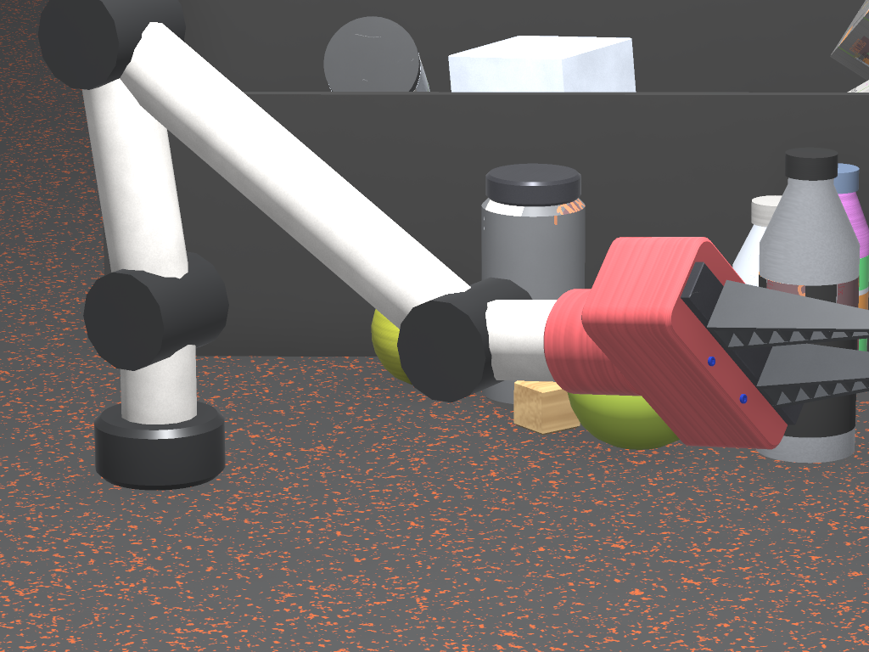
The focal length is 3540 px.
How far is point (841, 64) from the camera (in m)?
2.596
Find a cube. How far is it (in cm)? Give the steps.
Position in the image: (543, 407)
Opposite edges: (514, 408), (571, 408)
Apparent span = 571 - 514 = 57 px
Actual span ~ 3.4 cm
Distance from the camera = focal length * actual span / apparent span = 3540 * 3.4 / 57 = 211.2 cm
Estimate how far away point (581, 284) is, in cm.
212.6
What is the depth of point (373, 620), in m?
1.766
